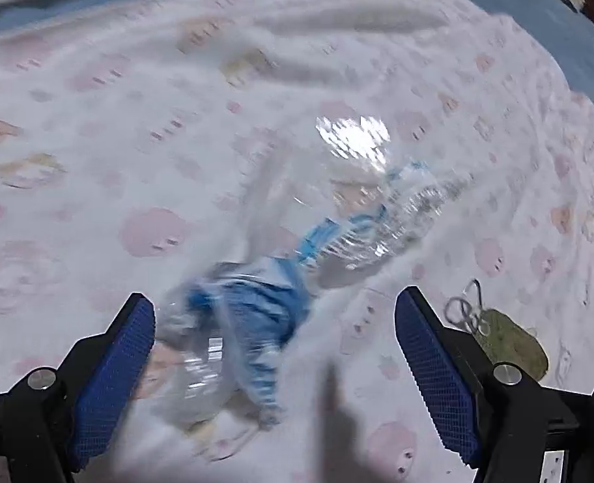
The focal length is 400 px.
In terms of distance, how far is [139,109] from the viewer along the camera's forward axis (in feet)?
0.641

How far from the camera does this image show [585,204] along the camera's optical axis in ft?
1.022

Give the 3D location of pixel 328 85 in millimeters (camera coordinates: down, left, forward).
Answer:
(-105, -22, 257)

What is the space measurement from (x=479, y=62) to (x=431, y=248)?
28.5cm

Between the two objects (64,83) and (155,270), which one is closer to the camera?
(155,270)

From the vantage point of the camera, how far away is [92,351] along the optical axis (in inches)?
3.17

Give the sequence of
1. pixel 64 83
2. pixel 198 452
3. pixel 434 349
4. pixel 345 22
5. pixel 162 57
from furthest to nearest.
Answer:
pixel 345 22
pixel 162 57
pixel 64 83
pixel 198 452
pixel 434 349

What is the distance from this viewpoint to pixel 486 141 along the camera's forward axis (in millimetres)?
297

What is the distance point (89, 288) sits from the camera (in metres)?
0.136

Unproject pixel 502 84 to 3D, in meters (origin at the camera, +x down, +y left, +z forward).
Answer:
(-0.168, -0.233, 0.380)

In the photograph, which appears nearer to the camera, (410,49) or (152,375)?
(152,375)

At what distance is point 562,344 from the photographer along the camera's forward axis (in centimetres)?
21.4

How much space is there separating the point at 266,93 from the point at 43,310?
17.8 cm

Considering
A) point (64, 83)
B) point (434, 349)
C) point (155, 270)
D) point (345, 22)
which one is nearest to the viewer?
point (434, 349)

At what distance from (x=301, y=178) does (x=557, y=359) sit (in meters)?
0.195

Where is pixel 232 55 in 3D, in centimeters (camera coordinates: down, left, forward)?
(-11.5, 4.0, 22.8)

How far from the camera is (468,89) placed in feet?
1.096

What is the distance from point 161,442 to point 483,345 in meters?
0.163

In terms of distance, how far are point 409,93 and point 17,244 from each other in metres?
0.276

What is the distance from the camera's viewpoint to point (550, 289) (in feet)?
0.779

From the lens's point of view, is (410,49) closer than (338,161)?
No

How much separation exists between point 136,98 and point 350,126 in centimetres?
13.1

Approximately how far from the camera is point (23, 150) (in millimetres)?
156
